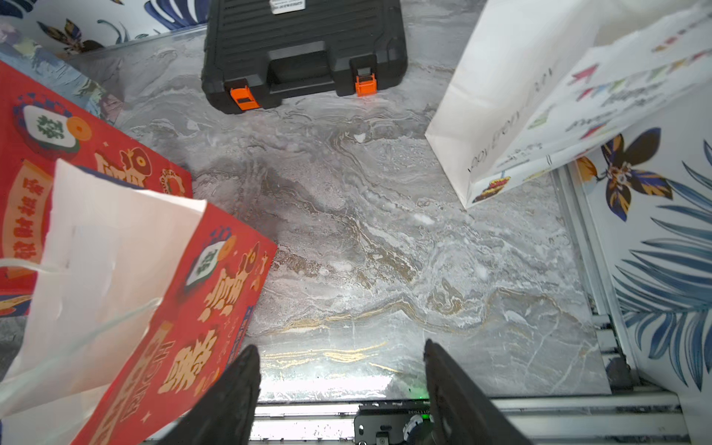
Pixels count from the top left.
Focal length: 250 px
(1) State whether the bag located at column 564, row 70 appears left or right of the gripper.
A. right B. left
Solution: A
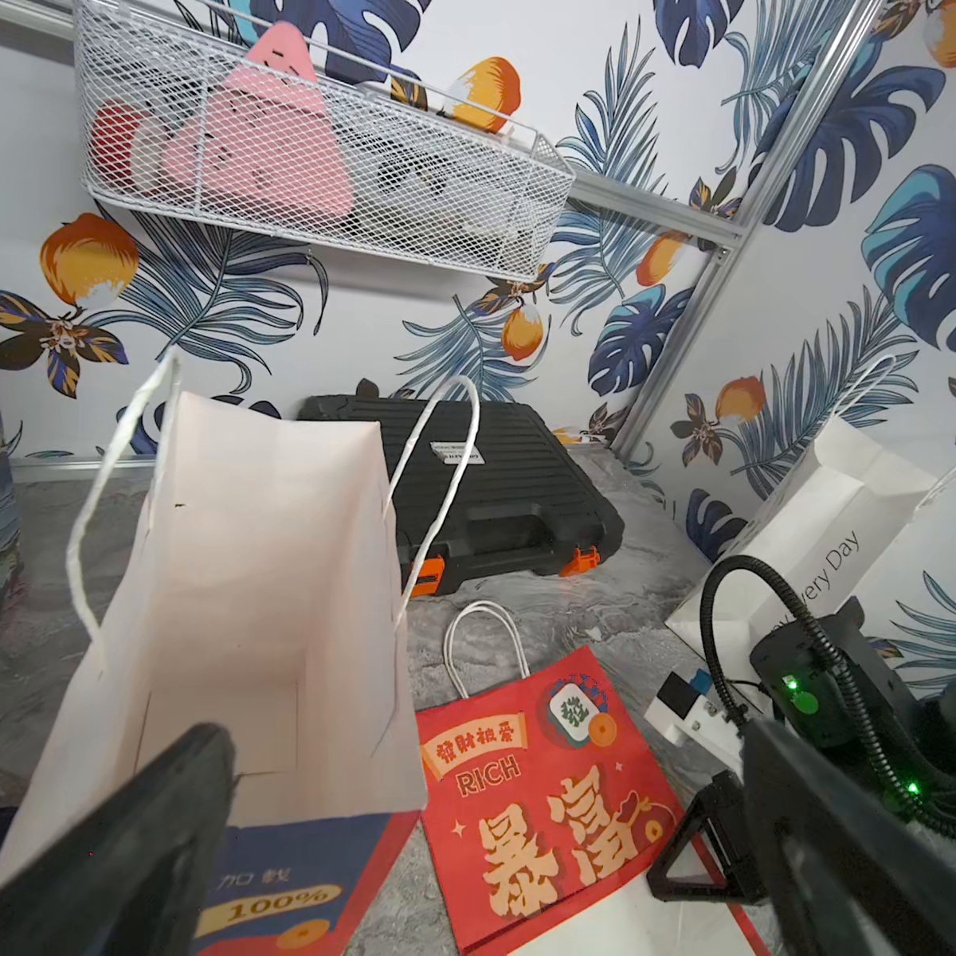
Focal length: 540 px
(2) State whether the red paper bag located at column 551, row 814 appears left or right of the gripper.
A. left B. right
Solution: B
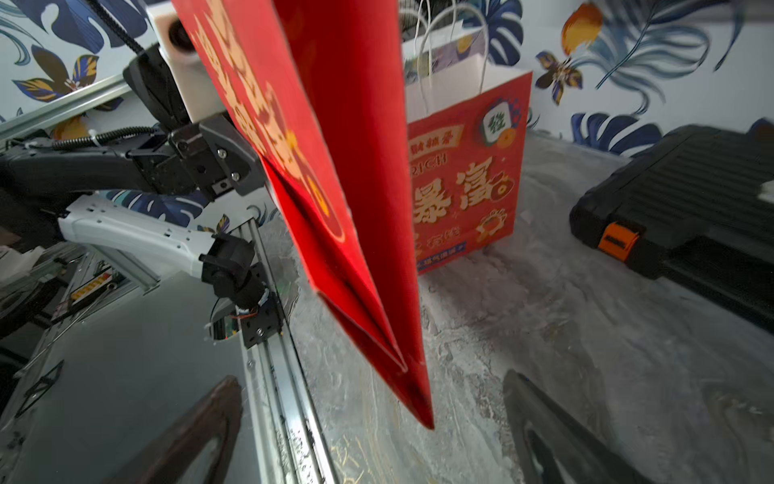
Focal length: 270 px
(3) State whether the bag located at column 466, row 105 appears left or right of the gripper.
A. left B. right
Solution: B
